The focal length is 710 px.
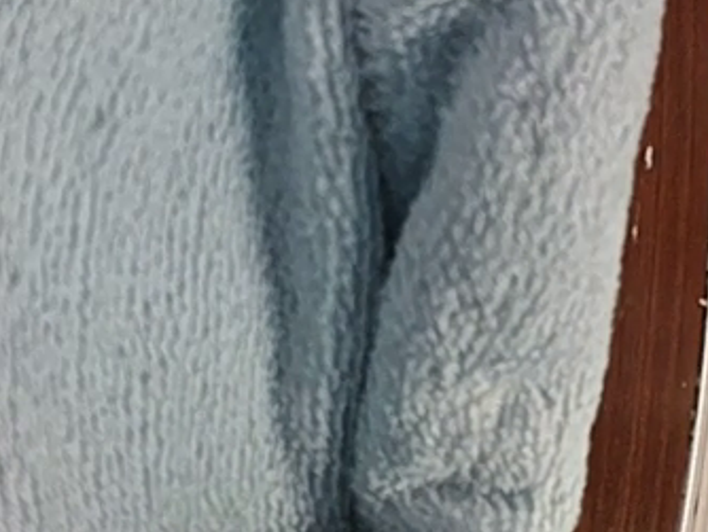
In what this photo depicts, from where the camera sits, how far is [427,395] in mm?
79

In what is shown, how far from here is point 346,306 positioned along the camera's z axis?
0.082 metres

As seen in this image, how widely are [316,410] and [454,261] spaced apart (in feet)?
0.081

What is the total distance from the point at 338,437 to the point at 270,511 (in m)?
0.012

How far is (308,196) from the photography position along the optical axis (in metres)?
0.079

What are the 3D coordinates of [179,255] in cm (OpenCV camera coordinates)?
(-1.8, -0.1, 7.1)

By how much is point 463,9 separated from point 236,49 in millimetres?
24

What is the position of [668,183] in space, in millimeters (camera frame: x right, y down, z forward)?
(96, -25, 202)

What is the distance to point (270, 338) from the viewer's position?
0.081 m

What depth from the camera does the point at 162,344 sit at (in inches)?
2.75

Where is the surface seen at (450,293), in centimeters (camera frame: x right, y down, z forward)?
(1.0, 0.3, 7.5)

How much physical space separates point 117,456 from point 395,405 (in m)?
0.031

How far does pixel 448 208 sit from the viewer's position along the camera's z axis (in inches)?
2.89

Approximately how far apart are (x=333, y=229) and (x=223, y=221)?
0.013 metres

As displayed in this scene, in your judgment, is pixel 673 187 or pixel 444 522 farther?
pixel 673 187

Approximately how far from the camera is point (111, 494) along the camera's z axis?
0.214ft

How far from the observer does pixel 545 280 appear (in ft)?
0.243

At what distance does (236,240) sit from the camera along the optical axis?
7.6 cm

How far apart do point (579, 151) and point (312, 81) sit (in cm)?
2.9
